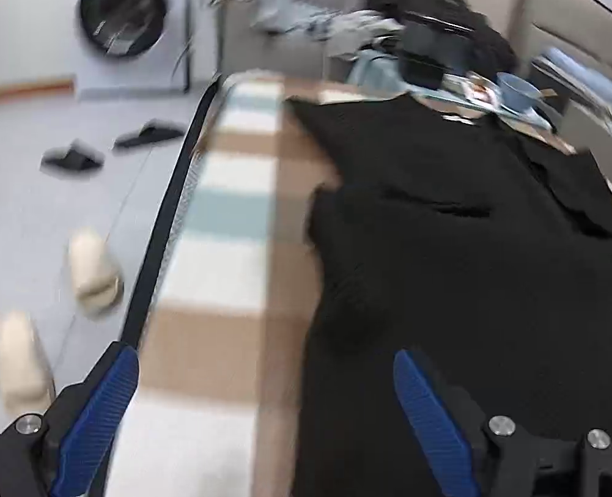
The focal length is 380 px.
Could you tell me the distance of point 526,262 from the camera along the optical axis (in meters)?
0.273

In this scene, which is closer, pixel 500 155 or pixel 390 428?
pixel 390 428

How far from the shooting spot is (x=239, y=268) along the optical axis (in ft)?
0.798

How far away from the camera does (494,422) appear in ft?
0.234

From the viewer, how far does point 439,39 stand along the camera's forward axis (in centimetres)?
113.7

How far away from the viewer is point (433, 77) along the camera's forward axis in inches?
41.95

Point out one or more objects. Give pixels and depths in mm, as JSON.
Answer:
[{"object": "washing machine", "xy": [129, 21], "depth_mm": 1470}, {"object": "cover", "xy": [227, 254], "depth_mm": 252}]

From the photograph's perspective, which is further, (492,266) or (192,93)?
(192,93)

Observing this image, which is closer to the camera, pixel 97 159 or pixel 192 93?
pixel 97 159

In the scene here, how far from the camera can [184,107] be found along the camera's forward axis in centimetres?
162.2

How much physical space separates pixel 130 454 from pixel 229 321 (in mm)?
94

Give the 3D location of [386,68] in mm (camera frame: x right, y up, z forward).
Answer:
(301, 640, 1229)

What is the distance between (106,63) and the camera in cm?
156.5

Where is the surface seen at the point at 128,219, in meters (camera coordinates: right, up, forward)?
(-0.494, 0.082, 0.972)

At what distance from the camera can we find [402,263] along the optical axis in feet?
0.843

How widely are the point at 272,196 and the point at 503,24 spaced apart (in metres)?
2.980

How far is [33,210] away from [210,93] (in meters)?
1.124

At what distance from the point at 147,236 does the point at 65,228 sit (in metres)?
0.259
